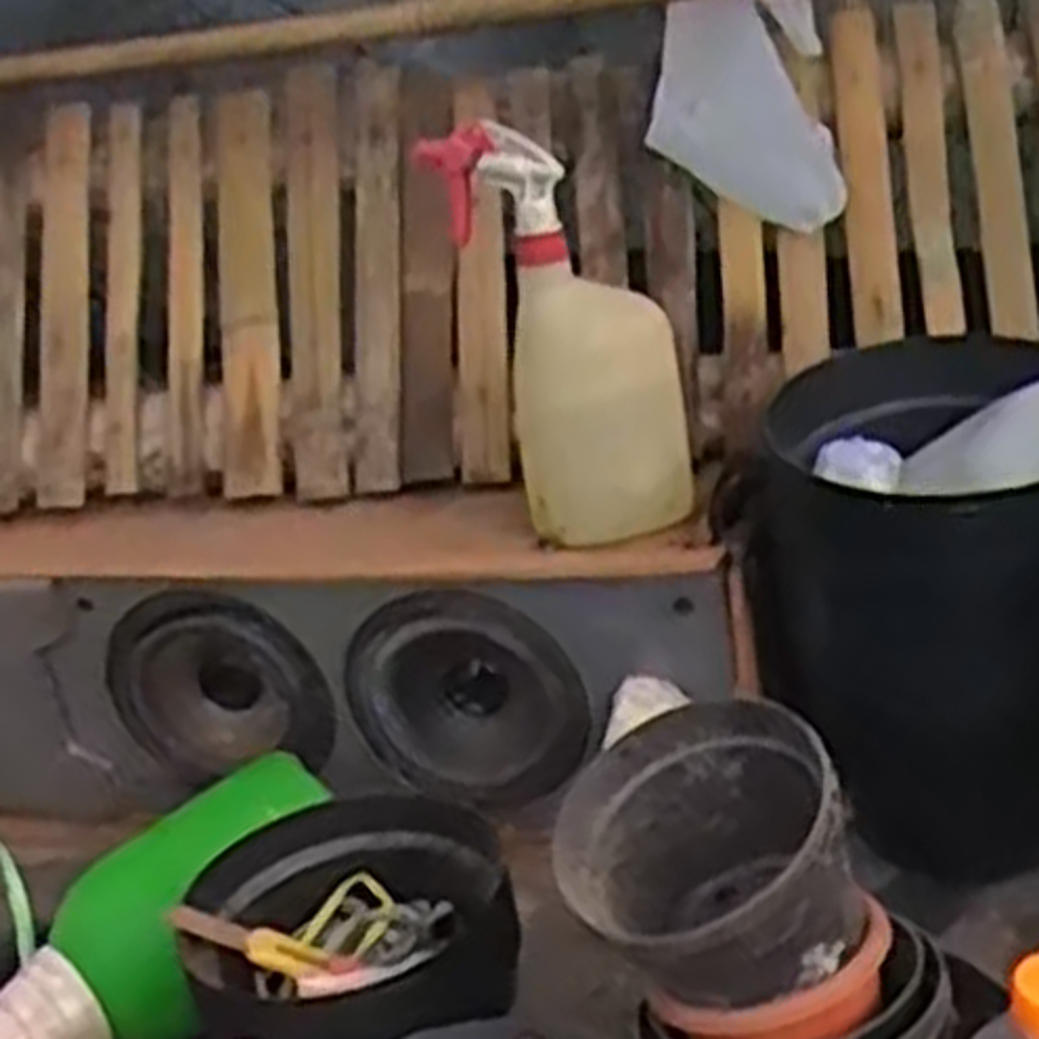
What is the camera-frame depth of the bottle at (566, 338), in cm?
100.0
